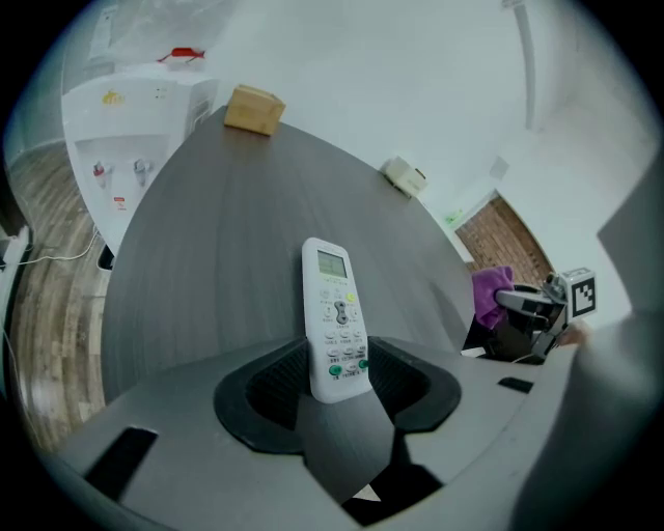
Can you tell how far the point at <252, 243> is from the camera (cm)? Leave out the unit. 12.8
Find the real distance, not the image one, between the remote control at pixel <335, 317> and the point at <355, 218>. Give it in cm. Leave out the unit. 19.5
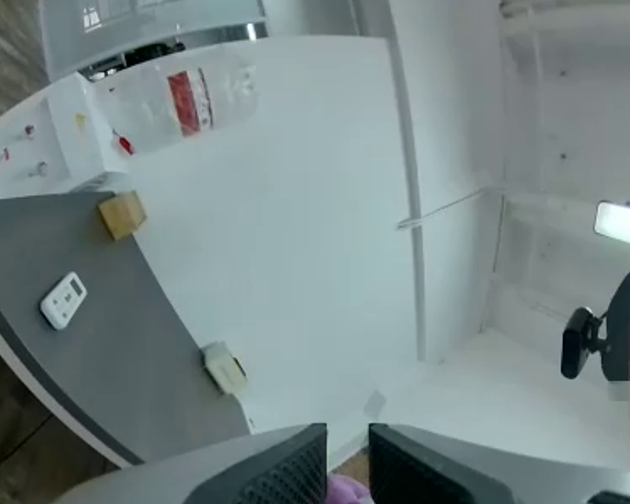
Can you tell how far the point at <507, 344> is from the camera (cm)? Leave out the unit. 195.7
Find the real distance, not the image one, between the point at <356, 203> and the point at <507, 344>. Give it in cm. Leave out the unit. 212.2
